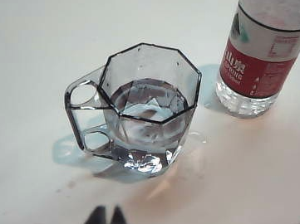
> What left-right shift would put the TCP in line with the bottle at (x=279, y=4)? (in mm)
Right: 113 mm
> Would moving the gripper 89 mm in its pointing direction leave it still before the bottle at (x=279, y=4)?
Yes
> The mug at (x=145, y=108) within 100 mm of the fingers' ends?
No
